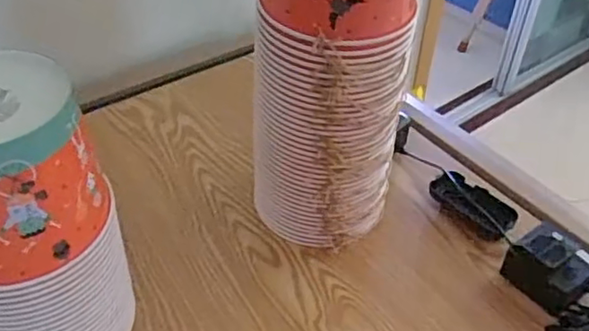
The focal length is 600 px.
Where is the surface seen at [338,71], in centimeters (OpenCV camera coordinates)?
(4.1, -8.8, 56.0)

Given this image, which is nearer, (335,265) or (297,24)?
(297,24)

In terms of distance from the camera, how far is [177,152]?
2.791ft

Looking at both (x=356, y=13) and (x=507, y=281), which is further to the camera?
(x=507, y=281)

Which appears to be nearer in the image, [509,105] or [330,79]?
[330,79]

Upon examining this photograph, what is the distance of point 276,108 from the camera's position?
0.620 metres

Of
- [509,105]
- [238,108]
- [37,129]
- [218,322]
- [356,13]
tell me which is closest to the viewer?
[37,129]

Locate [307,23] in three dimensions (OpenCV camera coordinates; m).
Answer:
(0.012, -0.128, 0.537)

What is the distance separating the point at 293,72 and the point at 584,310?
0.410 metres

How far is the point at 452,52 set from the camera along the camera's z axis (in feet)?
8.210

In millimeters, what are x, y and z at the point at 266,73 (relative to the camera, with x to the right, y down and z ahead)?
(-28, -94, 604)

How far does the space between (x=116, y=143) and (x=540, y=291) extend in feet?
1.870

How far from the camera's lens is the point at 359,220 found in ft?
2.368

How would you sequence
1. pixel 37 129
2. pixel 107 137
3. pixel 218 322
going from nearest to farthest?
pixel 37 129 → pixel 218 322 → pixel 107 137

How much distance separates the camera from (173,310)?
66.7 cm

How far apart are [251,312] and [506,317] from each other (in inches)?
10.89

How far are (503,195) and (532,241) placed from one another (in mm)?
114

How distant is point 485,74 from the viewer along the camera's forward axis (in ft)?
8.445

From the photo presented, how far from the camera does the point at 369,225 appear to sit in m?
0.740

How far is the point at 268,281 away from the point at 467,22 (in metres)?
2.096

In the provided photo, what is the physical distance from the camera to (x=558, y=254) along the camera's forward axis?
682mm

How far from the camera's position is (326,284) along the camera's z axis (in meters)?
0.705

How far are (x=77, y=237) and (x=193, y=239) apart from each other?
0.803 feet
